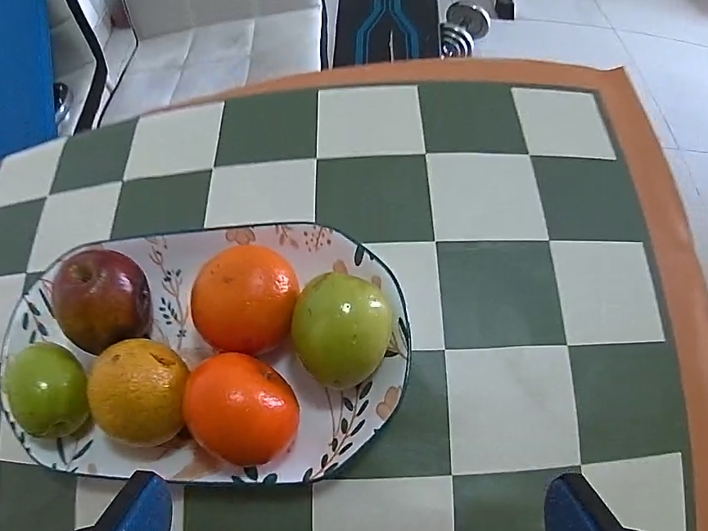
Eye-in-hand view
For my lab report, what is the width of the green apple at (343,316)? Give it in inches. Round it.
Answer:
2 in
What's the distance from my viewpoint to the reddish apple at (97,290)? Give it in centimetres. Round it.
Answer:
27 cm
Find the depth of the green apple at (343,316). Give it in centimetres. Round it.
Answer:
26 cm
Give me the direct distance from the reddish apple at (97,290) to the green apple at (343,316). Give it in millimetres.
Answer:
146 mm
